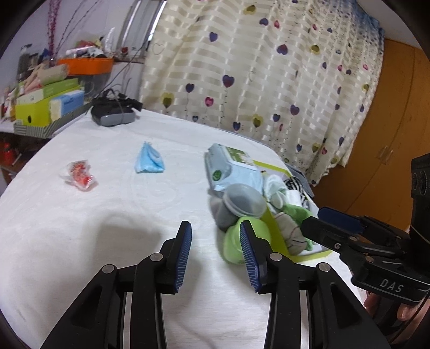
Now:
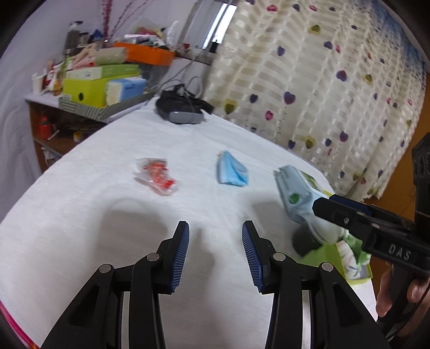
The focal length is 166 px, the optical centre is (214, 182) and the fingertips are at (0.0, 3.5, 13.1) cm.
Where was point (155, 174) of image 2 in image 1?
[76, 174]
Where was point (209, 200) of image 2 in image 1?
[125, 190]
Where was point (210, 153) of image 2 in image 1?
[135, 147]
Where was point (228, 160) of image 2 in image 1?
[145, 150]
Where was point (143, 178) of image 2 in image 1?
[69, 179]
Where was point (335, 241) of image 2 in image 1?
[272, 213]
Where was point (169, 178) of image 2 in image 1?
[88, 175]
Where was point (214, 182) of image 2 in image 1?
[132, 173]
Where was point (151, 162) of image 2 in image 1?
[75, 165]
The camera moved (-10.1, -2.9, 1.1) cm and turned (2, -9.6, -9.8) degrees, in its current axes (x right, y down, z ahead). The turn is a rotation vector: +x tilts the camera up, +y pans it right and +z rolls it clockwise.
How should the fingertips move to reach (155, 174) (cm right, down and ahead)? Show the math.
Match in image 1: (76, 174)
Lens distortion: too large to triangulate
Depth by eye ≈ 22.9 cm
Right of the camera ≈ -8.6 cm
Down from the camera ≈ -1.1 cm
From the fingertips = (right, down, depth) - fingertips = (-8.6, -1.1, 22.9) - (0.0, 3.5, 13.1) = (-8.6, -4.6, 9.8) cm
Would the fingertips close on that exact spot? no
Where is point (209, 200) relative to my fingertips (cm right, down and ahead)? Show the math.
Match in image 1: (125, 190)
Lens distortion: too large to triangulate
Depth by eye ≈ 26.2 cm
Right of the camera = (x - centre x) · depth / focal length = (209 - 214) · 26.2 / 166 = -0.8 cm
Down from the camera = (y - centre y) · depth / focal length = (200 - 182) · 26.2 / 166 = 2.8 cm
From the fingertips = (right, down, depth) - fingertips = (-0.8, 2.8, 26.2) - (0.0, 3.5, 13.1) = (-0.8, -0.7, 13.1) cm
Would the fingertips close on that exact spot? no
